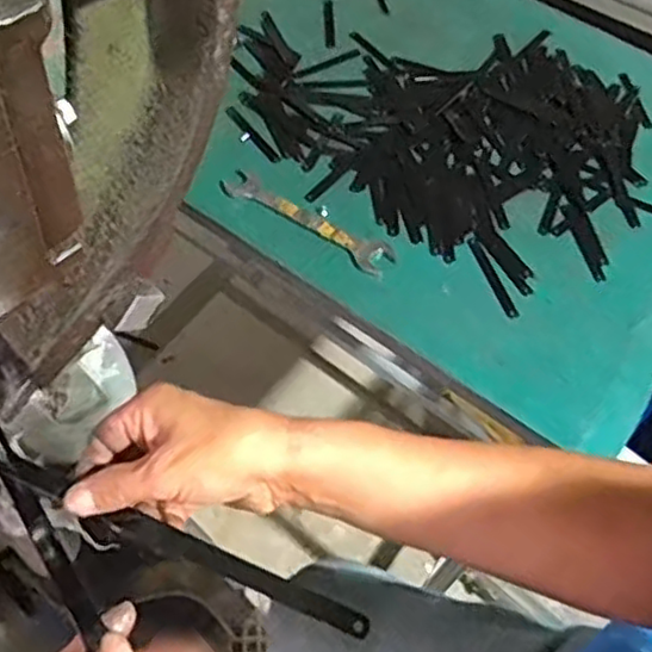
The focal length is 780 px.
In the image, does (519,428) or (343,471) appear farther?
(519,428)

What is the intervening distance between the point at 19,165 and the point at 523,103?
2.680 ft

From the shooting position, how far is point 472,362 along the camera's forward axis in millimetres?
763

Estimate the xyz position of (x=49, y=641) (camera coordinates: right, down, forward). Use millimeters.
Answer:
(-435, 490, 1288)

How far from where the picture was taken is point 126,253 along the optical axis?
1.041 feet

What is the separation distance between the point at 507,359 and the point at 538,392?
1.65 inches

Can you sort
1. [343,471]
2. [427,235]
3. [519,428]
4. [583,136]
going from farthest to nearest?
[583,136] > [427,235] > [519,428] > [343,471]

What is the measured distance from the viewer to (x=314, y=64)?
38.19 inches

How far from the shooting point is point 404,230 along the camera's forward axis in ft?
2.749

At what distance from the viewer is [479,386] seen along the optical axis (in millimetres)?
755

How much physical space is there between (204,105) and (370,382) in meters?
1.410

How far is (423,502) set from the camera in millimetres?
422

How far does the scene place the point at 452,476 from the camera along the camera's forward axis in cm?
41.9

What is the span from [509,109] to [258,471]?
0.677 m

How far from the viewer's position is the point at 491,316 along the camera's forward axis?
79.1 cm

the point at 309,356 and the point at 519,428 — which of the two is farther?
the point at 309,356

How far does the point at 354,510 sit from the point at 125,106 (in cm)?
24.3

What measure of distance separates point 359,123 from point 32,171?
70.8 cm

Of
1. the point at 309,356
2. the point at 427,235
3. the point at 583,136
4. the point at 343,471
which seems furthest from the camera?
the point at 309,356

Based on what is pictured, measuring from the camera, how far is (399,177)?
87.3cm

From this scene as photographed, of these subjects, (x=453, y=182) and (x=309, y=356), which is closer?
(x=453, y=182)

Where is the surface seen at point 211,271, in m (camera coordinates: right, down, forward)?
(-0.258, -0.126, 1.743)

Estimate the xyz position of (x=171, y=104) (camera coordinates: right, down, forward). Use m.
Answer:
(-0.060, -0.085, 0.289)
